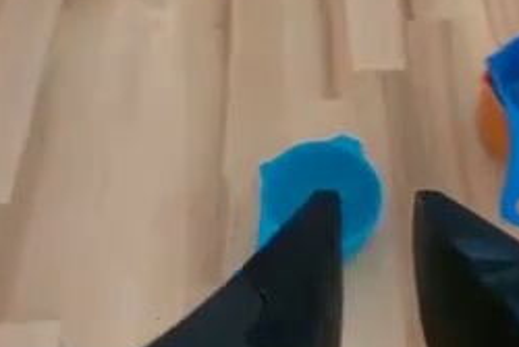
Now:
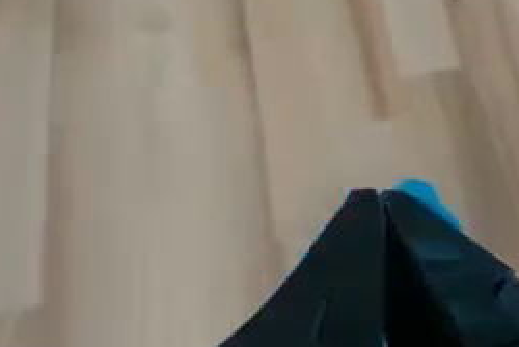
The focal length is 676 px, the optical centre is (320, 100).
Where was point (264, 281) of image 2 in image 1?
[206, 211]
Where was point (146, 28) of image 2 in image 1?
[144, 2]
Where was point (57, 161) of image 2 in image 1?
[46, 93]
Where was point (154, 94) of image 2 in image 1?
[141, 53]
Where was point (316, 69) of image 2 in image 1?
[282, 54]
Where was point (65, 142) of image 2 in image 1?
[56, 79]
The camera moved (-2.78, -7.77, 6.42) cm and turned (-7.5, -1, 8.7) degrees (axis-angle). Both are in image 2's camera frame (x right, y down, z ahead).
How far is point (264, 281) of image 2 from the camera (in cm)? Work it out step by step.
In image 1: (206, 211)
Lens distortion: small
Without the rotation = (206, 211) rotated by (7.5, 1, -8.7) degrees = (231, 136)
Shift in y = 136 − 281 = -145 px
Pixels from centre = 136 − 100 = 36 px
Depth = (focal length × move down − pixels from centre × move ahead) ÷ shift = (676 × (-7.77) − 36 × 6.42) ÷ (-145) = (-5252.52 − 231.12) ÷ (-145) = -5483.64 ÷ (-145) = 37.8 cm
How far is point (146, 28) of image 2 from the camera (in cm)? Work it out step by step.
In image 1: (144, 2)
Lens distortion: small
Without the rotation = (144, 2) rotated by (7.5, 1, -8.7) degrees = (132, -62)
Shift in y = -62 − 28 = -90 px
Pixels from centre = -62 − 100 = -162 px
Depth = (focal length × move down − pixels from centre × move ahead) ÷ shift = (676 × (-7.77) − (-162) × 6.42) ÷ (-90) = (-5252.52 − (-1040.04)) ÷ (-90) = -4212.48 ÷ (-90) = 46.8 cm
